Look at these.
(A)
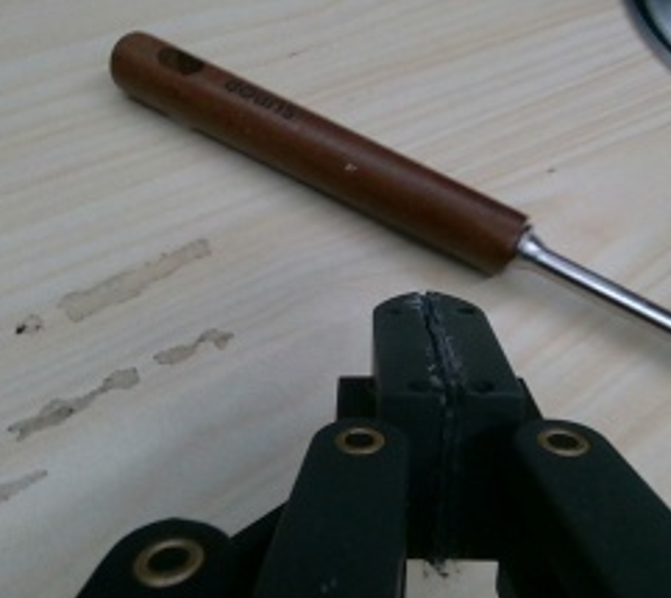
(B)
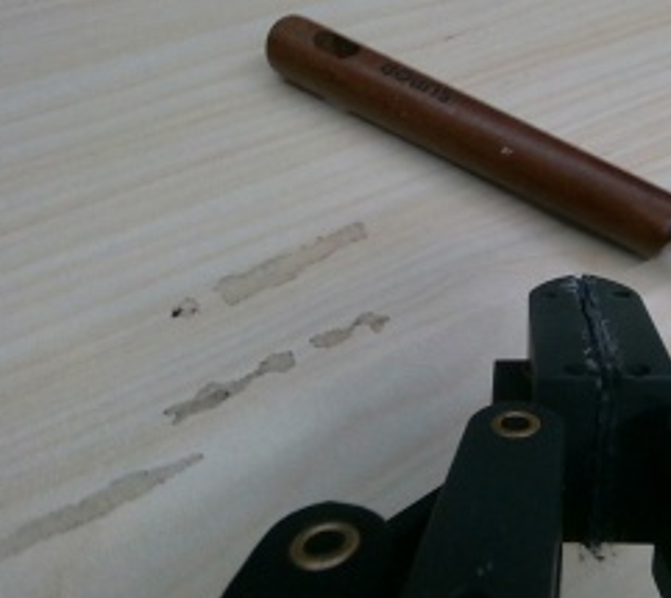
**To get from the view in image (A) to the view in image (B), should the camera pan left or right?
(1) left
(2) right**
(1)

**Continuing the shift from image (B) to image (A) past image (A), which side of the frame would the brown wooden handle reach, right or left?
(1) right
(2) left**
(2)

